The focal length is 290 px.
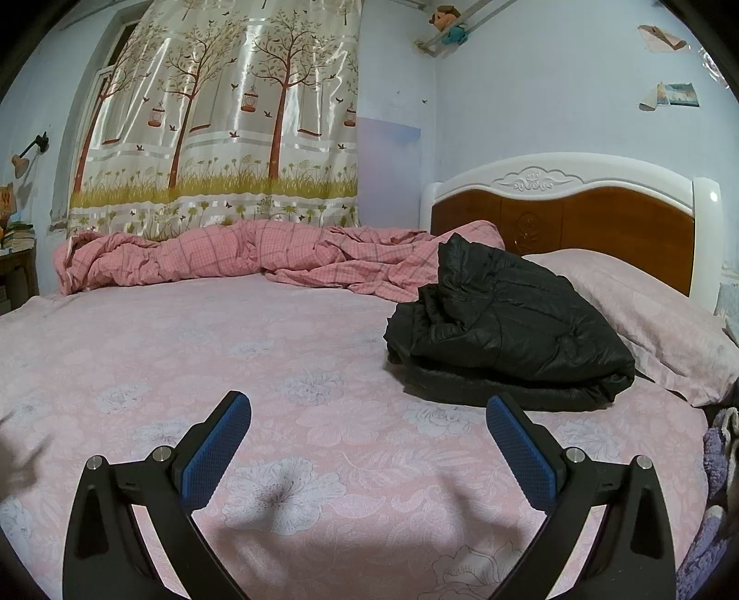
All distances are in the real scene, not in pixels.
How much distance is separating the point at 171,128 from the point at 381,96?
1190mm

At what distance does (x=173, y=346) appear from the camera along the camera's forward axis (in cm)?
38.5

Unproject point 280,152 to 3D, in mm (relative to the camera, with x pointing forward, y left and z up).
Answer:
(1165, 421, 766)

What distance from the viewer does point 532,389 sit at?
25.8cm

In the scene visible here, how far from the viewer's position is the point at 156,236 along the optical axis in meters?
1.06

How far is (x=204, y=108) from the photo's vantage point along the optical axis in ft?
3.06

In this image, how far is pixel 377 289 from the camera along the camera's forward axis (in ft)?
2.52

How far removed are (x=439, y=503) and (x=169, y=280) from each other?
1.07m

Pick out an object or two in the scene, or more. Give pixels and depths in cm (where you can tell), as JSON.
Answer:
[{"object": "black puffy jacket", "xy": [508, 333], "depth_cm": 25.9}, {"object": "pink pillow", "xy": [647, 314]}]

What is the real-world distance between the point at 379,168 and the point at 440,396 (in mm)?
1457

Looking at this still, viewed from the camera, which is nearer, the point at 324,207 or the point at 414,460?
the point at 414,460

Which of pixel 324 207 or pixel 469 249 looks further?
pixel 324 207

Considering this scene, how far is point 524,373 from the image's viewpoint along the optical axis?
0.25 metres

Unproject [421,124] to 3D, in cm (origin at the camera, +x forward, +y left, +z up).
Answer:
(146.2, -32.9, 115.4)

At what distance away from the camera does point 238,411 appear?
0.10 m

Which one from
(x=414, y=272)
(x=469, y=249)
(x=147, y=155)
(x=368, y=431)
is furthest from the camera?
(x=147, y=155)

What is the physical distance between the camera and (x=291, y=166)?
3.945ft

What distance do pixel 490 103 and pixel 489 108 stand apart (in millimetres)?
29
